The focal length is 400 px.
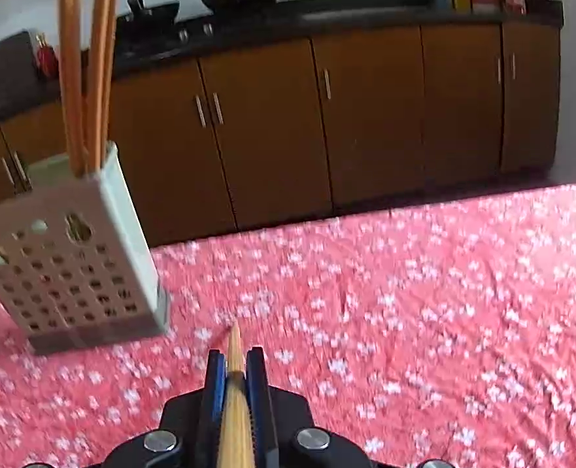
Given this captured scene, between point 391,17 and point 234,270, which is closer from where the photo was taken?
point 234,270

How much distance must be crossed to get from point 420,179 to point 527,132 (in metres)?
0.588

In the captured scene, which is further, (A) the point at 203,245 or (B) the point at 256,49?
(B) the point at 256,49

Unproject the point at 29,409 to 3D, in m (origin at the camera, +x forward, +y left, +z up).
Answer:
(0.238, 0.192, -0.132)

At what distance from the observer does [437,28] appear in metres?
1.260

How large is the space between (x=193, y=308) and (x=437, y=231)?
9.43 inches

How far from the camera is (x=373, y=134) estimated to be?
1442 millimetres

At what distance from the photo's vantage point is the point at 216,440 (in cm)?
7.8

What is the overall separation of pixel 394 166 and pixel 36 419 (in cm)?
148.2

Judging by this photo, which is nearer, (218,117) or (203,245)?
(203,245)

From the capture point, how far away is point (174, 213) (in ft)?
4.809

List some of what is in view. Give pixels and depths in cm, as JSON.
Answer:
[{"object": "floral tablecloth", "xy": [499, 333], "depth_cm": 26.2}, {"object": "perforated utensil holder", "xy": [70, 268], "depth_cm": 25.3}]

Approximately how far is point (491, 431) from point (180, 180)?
1343mm

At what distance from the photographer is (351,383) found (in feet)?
0.804

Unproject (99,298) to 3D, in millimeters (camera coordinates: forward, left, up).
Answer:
(276, 140, -47)

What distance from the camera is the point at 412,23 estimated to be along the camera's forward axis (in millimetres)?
1244

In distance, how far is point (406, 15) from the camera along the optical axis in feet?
4.113

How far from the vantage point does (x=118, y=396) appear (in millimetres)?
250
